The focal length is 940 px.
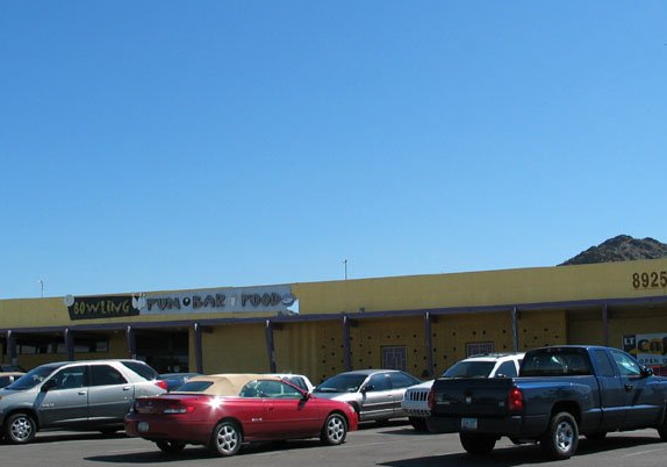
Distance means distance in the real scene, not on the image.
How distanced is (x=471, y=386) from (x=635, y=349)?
88.5 ft

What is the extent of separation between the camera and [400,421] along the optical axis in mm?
24223

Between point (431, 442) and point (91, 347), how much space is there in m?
34.9

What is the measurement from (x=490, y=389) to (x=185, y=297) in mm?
31972

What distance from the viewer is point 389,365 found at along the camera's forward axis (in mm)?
42467

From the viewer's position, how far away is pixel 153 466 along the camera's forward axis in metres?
14.7

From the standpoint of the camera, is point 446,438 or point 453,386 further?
point 446,438

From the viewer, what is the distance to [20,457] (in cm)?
1669

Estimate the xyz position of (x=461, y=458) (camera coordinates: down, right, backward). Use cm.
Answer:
(349, 199, -1461)

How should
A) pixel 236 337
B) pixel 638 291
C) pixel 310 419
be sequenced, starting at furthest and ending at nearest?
pixel 236 337 → pixel 638 291 → pixel 310 419

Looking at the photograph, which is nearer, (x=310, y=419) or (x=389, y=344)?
(x=310, y=419)

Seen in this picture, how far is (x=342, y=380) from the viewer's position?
22073 millimetres

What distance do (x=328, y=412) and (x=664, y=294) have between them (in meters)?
23.6

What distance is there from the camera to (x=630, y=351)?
39.1m

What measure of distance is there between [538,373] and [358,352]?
2812 cm

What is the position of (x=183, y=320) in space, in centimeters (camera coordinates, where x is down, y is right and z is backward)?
(407, -707, -4428)

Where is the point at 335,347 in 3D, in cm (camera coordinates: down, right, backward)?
(528, 8, -4347)

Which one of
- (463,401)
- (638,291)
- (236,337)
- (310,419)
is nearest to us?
(463,401)

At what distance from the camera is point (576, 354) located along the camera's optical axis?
15.1 meters

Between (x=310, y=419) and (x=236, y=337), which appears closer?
(x=310, y=419)

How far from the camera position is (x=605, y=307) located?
36.5 meters

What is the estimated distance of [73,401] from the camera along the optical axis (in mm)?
20128

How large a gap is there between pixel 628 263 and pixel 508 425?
26289 mm
